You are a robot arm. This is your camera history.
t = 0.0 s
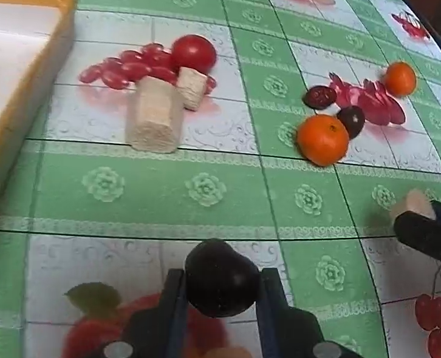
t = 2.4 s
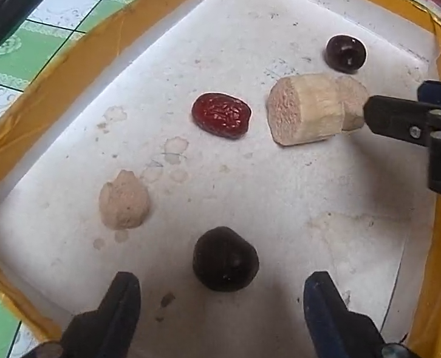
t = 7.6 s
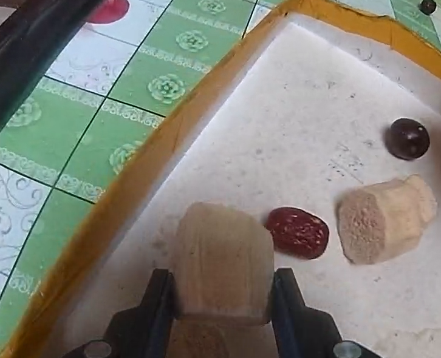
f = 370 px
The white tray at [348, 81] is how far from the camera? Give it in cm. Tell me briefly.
Its depth is about 24.1 cm.
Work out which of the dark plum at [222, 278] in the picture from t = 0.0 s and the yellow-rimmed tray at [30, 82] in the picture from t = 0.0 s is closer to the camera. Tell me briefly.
The dark plum is the nearer one.
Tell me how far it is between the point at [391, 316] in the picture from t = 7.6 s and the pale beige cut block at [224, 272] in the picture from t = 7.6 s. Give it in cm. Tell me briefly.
I get 10.9 cm.
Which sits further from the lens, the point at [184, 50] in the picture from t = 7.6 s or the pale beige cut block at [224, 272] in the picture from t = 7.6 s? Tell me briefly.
The point at [184, 50] in the picture from t = 7.6 s is farther.
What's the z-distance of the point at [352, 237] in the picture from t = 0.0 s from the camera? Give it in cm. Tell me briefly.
The point at [352, 237] in the picture from t = 0.0 s sits about 22.5 cm away.
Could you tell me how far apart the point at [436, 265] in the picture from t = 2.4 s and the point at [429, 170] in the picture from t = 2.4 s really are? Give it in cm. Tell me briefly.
About 6.3 cm apart.
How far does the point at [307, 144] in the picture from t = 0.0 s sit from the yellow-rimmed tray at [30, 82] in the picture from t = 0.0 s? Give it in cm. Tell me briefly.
Somewhere around 17.1 cm.
